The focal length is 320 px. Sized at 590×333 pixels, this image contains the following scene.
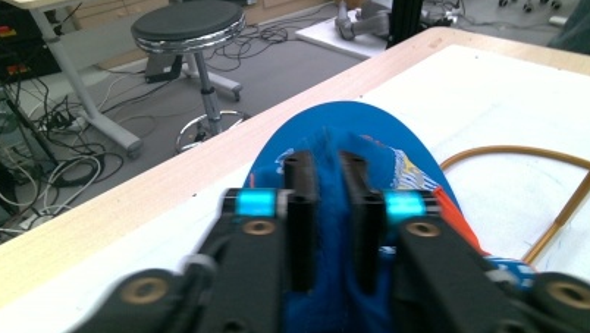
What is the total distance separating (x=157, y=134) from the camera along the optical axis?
4.772 feet

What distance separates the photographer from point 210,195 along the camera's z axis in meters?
0.248

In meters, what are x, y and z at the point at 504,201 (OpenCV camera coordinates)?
(0.147, 0.025, 0.224)

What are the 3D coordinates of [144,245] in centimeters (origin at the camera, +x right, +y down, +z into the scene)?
(-10.2, 5.4, 21.6)

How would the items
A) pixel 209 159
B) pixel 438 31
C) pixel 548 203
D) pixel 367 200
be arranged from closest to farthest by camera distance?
pixel 367 200 → pixel 548 203 → pixel 209 159 → pixel 438 31

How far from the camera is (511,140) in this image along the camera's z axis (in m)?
0.273

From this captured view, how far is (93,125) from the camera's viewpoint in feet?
5.002

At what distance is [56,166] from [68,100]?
0.591 meters

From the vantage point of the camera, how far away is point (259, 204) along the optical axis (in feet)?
0.266

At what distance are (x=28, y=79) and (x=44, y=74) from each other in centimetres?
9.8

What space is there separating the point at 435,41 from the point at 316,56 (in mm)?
1569

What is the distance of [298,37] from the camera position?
2238 millimetres

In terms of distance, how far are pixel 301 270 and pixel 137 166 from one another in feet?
4.481

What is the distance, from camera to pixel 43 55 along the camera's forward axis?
2.008m

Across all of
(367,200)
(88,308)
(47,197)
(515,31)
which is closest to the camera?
(367,200)

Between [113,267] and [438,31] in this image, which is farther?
[438,31]

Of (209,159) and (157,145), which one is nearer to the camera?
(209,159)

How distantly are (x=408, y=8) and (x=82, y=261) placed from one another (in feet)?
4.094

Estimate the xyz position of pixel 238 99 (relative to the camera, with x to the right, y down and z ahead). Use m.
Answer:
(-0.292, -0.348, 1.640)

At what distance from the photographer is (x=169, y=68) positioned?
1.905 meters

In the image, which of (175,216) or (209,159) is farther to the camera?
(209,159)

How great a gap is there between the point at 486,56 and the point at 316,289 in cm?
42.3

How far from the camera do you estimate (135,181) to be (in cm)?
29.0
